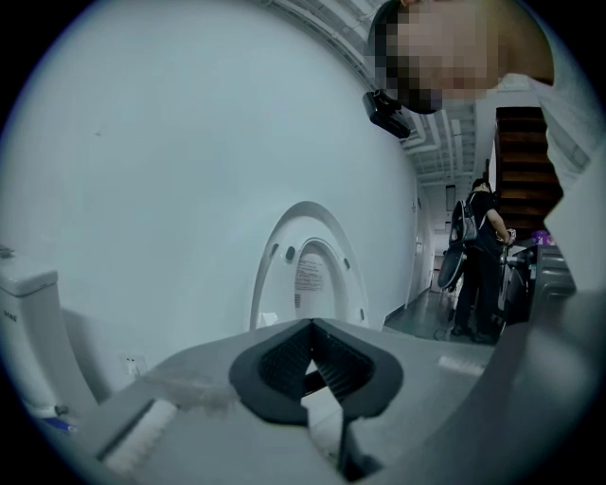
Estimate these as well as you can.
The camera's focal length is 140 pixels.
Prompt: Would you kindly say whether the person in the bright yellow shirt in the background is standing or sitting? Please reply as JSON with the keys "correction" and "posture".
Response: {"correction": "The person in the background is wearing a dark shirt, not a bright yellow one.", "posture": "standing"}

Prompt: What's the z-distance of the spot at pixel [301, 131] from the camera?
Response: 48.1 cm

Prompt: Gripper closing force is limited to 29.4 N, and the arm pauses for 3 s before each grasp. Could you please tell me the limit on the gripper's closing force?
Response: It is 29.4 N.

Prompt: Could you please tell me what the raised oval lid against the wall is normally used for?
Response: It is normally used to cover a toilet bowl when the toilet is not in use.

Prompt: Depth difference? the spot at pixel [429, 196] vs. the spot at pixel [347, 172].
Response: 191.6 cm

Prompt: how much further back is the raised lid located at [308, 275] compared to the spot at pixel [183, 274]
Response: 15.6 cm

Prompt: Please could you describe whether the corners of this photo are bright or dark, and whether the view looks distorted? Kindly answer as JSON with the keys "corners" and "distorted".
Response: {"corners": "dark", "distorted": true}

